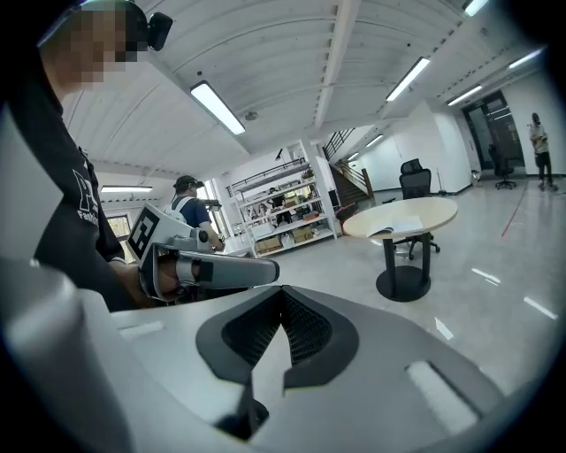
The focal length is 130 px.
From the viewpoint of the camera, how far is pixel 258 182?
302.6 cm

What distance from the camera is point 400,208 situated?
100.5 centimetres

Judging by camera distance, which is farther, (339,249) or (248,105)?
(339,249)

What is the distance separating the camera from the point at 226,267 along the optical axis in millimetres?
122

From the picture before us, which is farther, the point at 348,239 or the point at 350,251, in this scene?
the point at 348,239

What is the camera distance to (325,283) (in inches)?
62.33

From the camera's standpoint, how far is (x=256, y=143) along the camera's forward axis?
3.105 metres

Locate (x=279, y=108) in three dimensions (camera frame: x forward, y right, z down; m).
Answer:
(2.051, -0.089, -2.139)

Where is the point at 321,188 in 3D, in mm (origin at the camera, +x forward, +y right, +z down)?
(3096, 883, -839)

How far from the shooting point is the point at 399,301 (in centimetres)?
85.4

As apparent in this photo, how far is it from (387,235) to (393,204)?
2.758 feet

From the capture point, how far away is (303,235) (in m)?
2.984

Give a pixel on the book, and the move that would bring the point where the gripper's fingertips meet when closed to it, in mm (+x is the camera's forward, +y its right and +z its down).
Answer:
(399,229), offset (520, 660, -15)

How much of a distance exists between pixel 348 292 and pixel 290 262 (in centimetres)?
145.4

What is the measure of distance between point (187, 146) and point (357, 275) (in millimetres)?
3615

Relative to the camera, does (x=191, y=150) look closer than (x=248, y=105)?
No

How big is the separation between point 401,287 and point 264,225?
260.7 cm

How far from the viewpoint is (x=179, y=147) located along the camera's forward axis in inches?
77.99
